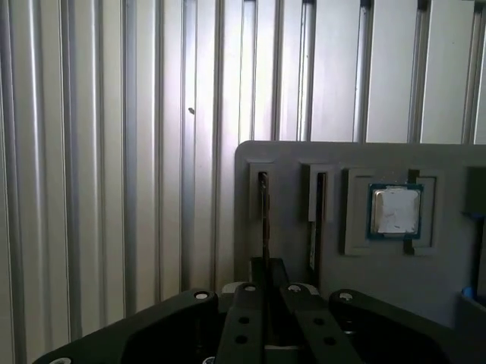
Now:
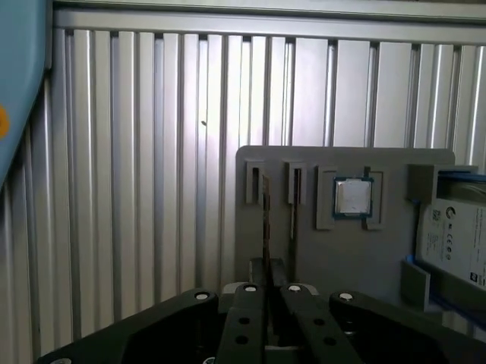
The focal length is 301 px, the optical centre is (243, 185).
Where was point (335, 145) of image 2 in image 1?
[369, 139]
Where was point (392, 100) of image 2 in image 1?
[445, 80]
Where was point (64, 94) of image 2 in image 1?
out of view
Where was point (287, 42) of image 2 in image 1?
[304, 2]
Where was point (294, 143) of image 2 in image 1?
[313, 137]
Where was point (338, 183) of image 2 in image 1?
[375, 192]
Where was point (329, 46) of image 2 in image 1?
[361, 8]
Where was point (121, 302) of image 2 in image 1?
hidden
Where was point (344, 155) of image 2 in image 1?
[383, 154]
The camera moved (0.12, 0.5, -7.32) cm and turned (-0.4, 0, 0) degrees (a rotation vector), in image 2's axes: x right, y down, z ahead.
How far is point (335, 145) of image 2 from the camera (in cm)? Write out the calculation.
Match in image 1: (369, 139)
Lens distortion: small
With the camera's turn undone = (369, 139) rotated by (0.4, 0, 0) degrees = (369, 137)
Shift in x = 369 - 335 = 34 px
Pixels from centre = 369 - 243 = 126 px
Depth = (focal length × move right - pixels from centre × move ahead) / shift = (301 × 0.12 - 126 × (-7.32)) / 34 = (36.12 - (-922.32)) / 34 = 958.44 / 34 = 28.2 cm
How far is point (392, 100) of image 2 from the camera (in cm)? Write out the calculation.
Match in image 1: (445, 80)
Lens distortion: small
With the camera's turn undone = (445, 80) rotated by (0.4, 0, 0) degrees = (445, 78)
Shift in x = 445 - 392 = 53 px
Pixels from centre = 445 - 243 = 202 px
Depth = (focal length × move right - pixels from centre × move ahead) / shift = (301 × 0.12 - 202 × (-7.32)) / 53 = (36.12 - (-1478.64)) / 53 = 1514.76 / 53 = 28.6 cm
